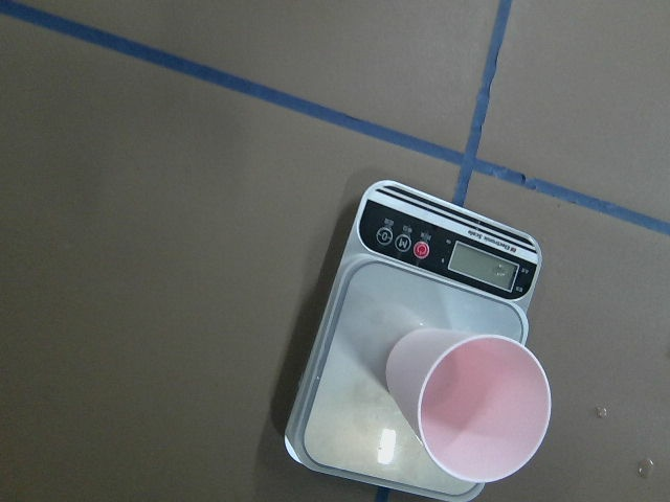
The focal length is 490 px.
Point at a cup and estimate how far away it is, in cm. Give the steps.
Location: (477, 438)
Endpoints: (415, 432), (533, 356)
Apparent span = √((533 - 415)² + (432 - 356)²) = 140 px
True span ≈ 8.1 cm
Distance = focal length · true span / apparent span = 490 · 8.1 / 140 = 28.4 cm
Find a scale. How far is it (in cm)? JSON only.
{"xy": [426, 264], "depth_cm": 34.1}
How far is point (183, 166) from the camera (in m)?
0.325
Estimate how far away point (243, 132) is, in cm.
33.2
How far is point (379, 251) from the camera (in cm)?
33.4
